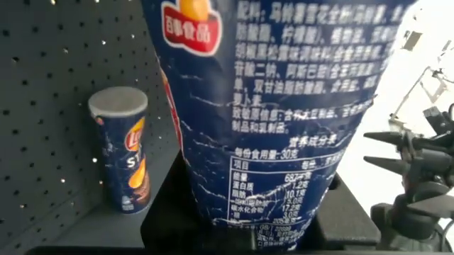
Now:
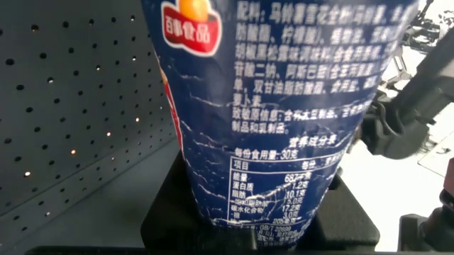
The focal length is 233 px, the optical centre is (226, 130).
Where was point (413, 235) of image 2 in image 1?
[382, 222]
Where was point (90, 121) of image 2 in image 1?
[77, 153]
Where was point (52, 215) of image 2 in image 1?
[49, 240]
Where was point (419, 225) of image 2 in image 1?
[386, 213]
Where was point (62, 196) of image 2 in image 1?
[57, 222]
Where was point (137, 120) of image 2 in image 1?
hidden
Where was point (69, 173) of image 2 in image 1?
[61, 200]
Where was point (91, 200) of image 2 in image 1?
[84, 222]
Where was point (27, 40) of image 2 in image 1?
out of view
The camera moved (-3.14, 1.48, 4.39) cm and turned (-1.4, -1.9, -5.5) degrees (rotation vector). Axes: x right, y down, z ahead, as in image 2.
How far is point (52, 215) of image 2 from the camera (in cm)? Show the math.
In image 1: (49, 240)
Lens distortion: small
Without the rotation = (49, 240) rotated by (1.4, 1.9, 5.5) degrees = (54, 214)
Shift in x = 54 - 52 = 2 px, too small to triangulate
Estimated depth: about 28.1 cm
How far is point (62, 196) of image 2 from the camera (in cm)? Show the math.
In image 1: (57, 222)
Lens distortion: small
Without the rotation = (57, 222) rotated by (1.4, 1.9, 5.5) degrees = (62, 198)
Shift in y = 198 - 196 = 2 px, too small to triangulate
Estimated depth: about 28.0 cm
